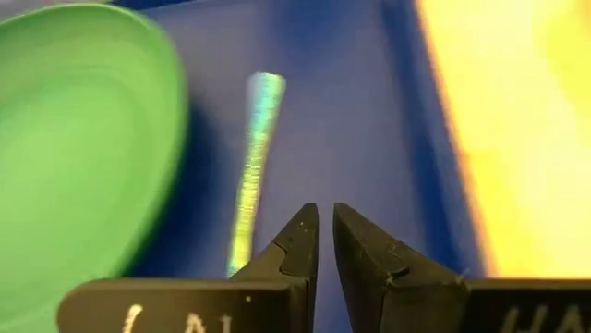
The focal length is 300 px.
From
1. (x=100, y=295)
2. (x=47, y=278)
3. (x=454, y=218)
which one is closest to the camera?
(x=100, y=295)

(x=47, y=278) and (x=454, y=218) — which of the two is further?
(x=47, y=278)

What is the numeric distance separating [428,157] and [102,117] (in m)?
0.206

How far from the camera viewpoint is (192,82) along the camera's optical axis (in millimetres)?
206

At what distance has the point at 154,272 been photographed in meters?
0.156

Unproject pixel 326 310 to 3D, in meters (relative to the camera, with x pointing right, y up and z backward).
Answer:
(0.013, -0.063, -0.134)

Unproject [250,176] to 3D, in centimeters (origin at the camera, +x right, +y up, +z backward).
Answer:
(-2.7, -0.4, -16.8)

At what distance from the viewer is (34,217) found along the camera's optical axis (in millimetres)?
179

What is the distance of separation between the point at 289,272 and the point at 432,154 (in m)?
0.118

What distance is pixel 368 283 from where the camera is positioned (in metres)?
0.069

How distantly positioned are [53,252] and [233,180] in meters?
0.110

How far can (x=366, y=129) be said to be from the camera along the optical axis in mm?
166

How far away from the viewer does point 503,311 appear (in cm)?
3.6

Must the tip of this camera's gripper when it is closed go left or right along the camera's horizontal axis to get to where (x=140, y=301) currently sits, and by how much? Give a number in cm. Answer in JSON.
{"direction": "left", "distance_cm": 2.9}

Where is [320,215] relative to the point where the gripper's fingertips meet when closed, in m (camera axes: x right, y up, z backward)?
(0.001, -0.004, -0.042)

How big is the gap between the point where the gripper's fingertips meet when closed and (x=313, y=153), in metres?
0.064

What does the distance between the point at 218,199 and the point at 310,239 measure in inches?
4.00

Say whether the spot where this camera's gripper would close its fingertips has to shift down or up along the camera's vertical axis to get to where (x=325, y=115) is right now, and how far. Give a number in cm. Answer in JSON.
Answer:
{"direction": "up", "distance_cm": 5.1}

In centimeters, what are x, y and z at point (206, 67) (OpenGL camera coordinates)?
(-6.4, 7.1, -20.9)

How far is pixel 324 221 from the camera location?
0.150 metres

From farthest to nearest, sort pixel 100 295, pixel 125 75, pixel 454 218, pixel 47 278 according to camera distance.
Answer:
pixel 125 75 → pixel 47 278 → pixel 454 218 → pixel 100 295

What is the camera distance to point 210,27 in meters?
0.225

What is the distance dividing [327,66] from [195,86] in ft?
0.297

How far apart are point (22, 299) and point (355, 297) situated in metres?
0.182

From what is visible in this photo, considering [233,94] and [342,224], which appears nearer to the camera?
[342,224]

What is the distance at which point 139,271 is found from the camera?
158mm

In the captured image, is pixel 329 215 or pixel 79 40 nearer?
pixel 329 215
